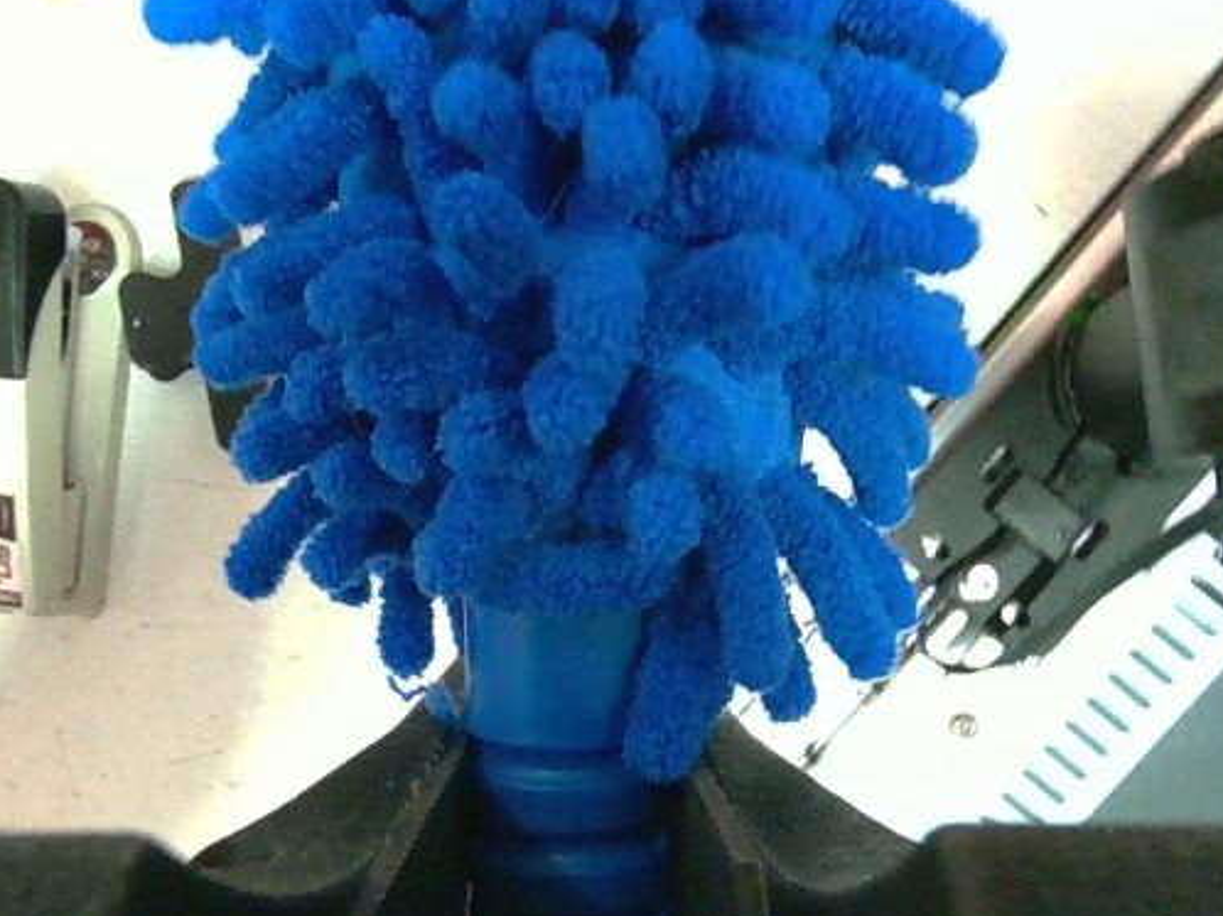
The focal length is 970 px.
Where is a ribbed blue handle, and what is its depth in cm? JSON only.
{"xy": [573, 870], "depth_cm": 10.5}
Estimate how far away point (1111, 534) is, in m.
0.321
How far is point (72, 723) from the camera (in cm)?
36.4
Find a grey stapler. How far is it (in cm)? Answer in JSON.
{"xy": [38, 268], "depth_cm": 31.5}
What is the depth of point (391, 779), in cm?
9.4
